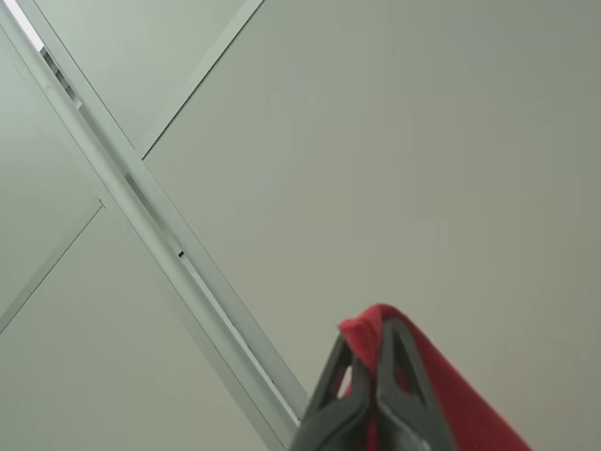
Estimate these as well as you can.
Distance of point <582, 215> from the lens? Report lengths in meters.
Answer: Approximately 0.377 m
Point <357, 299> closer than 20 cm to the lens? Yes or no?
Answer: No
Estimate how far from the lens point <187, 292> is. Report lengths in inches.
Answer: Approximately 21.9 in
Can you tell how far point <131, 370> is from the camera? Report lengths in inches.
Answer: Approximately 22.5 in
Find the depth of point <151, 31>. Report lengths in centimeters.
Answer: Approximately 58.7 cm
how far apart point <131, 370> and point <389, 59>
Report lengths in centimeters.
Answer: Approximately 44.5 cm
